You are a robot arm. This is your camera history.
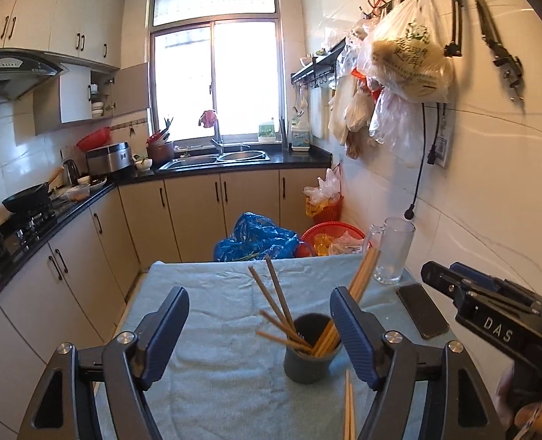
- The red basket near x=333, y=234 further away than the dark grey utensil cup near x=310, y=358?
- yes
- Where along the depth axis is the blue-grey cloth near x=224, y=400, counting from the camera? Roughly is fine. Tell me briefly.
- Around 27 centimetres.
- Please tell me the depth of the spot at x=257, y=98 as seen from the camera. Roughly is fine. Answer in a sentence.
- The camera is 179 centimetres from the spot at x=257, y=98.
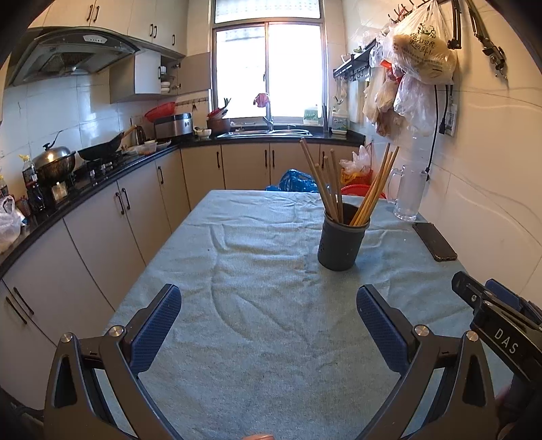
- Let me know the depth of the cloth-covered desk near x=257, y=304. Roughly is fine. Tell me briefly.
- 30 centimetres or so.
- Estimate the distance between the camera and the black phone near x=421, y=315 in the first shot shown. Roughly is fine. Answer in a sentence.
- It's roughly 40 centimetres from the lens.
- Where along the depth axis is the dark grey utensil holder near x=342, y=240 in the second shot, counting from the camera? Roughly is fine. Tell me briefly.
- Somewhere near 32 centimetres.
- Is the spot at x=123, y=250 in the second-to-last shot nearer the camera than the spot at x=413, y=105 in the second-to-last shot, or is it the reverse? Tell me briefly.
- Going with the spot at x=413, y=105 in the second-to-last shot.
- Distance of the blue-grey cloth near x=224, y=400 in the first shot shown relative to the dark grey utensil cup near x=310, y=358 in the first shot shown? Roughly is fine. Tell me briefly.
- roughly 16 centimetres
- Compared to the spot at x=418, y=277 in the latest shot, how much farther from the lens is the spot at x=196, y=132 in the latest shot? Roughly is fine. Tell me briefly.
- 126 centimetres, approximately.
